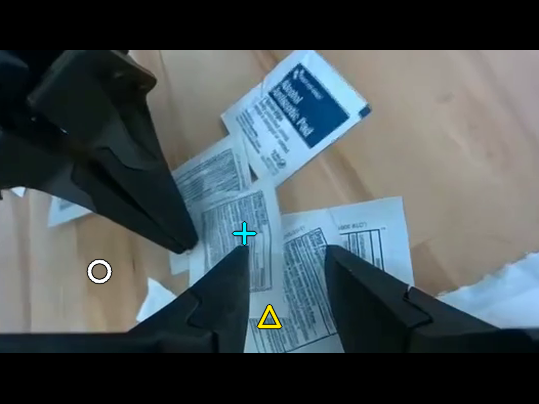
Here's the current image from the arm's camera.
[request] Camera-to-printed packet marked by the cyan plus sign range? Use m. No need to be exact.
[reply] About 0.13 metres from the camera.
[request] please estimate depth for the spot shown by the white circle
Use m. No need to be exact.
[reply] It's 0.16 metres away.
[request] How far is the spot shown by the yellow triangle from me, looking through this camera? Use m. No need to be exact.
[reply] Depth: 0.12 metres.
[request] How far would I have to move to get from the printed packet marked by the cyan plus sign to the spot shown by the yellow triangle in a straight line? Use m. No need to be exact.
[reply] About 0.03 metres.
